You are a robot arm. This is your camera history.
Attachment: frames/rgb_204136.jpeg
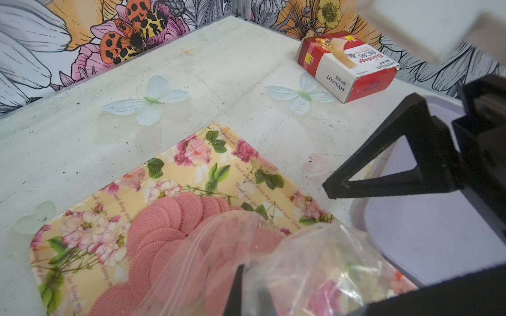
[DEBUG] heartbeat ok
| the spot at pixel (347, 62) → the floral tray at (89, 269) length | 416mm |
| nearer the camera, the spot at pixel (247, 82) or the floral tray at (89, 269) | The floral tray at (89, 269) |
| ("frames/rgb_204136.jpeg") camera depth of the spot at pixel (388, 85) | 382mm |
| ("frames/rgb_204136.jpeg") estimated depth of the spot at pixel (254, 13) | 611mm |
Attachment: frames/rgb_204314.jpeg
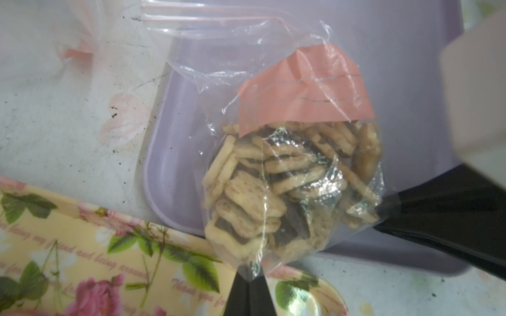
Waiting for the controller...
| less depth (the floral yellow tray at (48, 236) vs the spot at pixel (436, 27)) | The floral yellow tray at (48, 236) |
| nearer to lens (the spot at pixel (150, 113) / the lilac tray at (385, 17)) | The spot at pixel (150, 113) |
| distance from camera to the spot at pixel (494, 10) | 210mm |
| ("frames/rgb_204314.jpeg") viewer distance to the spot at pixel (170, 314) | 126mm |
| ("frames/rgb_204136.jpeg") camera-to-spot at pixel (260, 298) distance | 74mm |
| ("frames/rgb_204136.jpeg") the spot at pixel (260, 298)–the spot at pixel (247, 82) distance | 345mm |
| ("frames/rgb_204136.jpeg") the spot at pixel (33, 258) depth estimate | 175mm |
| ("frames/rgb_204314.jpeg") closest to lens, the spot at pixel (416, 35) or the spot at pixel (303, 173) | The spot at pixel (303, 173) |
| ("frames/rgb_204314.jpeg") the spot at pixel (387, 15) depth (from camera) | 191mm |
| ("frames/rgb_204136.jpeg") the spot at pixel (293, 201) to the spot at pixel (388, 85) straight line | 292mm |
